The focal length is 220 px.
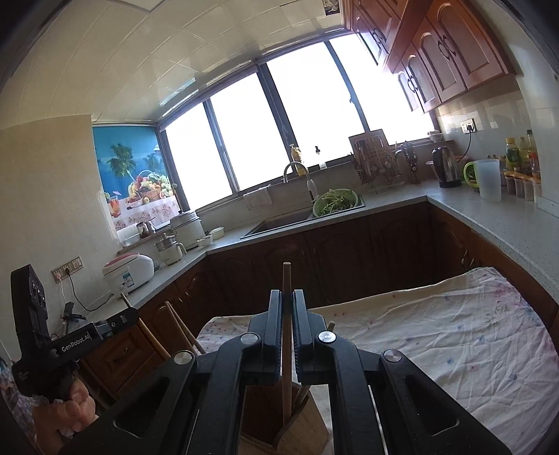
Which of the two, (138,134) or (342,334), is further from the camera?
(138,134)

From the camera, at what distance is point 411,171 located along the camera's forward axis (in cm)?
122.9

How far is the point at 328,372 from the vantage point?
0.067 meters

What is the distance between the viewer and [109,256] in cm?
120.1

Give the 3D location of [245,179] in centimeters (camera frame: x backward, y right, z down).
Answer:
(-200.8, -37.7, -58.9)

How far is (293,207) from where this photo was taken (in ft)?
5.653

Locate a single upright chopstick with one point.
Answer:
(287, 301)

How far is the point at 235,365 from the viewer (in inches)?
2.55

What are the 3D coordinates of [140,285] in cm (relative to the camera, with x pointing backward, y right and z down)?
(-109.9, -88.8, 27.7)

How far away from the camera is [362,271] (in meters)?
1.184

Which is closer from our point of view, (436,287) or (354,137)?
(436,287)

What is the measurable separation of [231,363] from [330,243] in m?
1.151

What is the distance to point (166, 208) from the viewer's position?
6.583 ft

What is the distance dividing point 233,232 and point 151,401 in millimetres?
1745

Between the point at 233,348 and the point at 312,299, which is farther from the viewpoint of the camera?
the point at 312,299

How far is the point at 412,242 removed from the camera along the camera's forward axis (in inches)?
40.73

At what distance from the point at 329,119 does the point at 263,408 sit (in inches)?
74.63

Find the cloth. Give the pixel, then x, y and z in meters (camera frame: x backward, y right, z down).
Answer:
[454,336], at (-0.261, 0.301, 0.169)

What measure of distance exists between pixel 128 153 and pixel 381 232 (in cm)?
225.2
